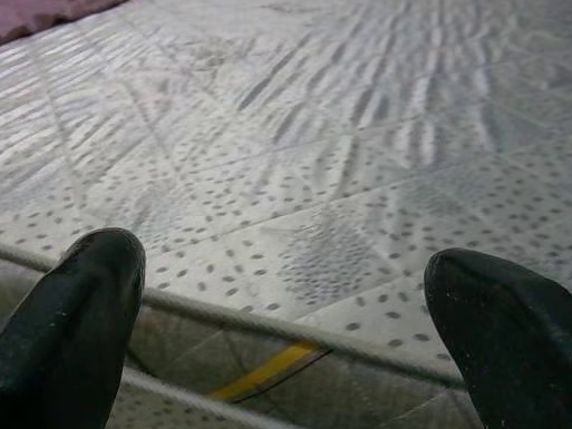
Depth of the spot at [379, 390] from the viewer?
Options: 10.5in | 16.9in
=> 10.5in
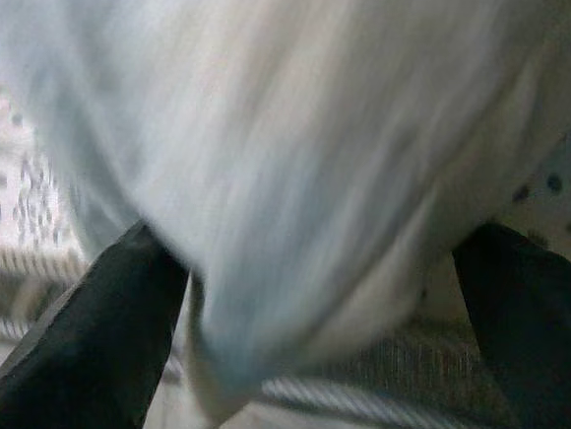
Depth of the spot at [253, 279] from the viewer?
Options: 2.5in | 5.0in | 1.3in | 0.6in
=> 2.5in
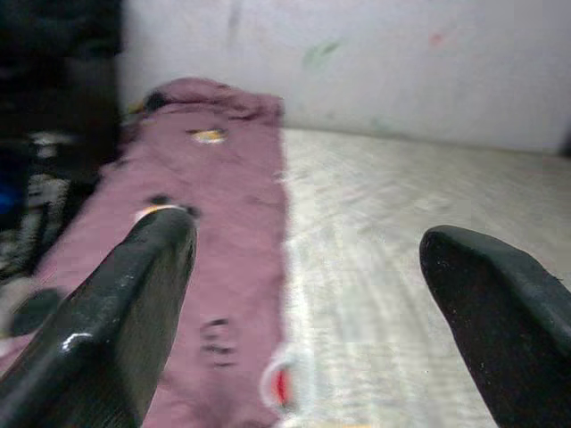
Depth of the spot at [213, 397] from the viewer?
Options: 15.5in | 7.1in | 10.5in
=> 15.5in
